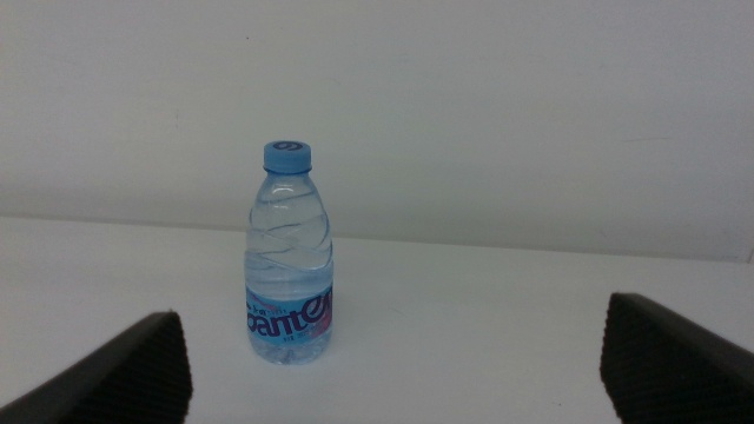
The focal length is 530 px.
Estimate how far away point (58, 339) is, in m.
0.405
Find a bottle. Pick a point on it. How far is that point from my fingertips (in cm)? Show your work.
Where the fingertips would meet: at (405, 353), depth ~ 11.9 cm
Bottle: at (289, 243), depth ~ 36.2 cm
Forward = object depth - fingertip depth = 36.2 - 11.9 = 24.3 cm
Right of the fingertips ~ -6.6 cm
Down from the fingertips ~ -1.0 cm
Distance = sqrt(forward**2 + right**2 + down**2) = sqrt(24.3**2 + (-6.6)**2 + (-1.0)**2) = 25.2 cm
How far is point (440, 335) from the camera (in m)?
0.455
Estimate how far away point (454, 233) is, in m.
0.660
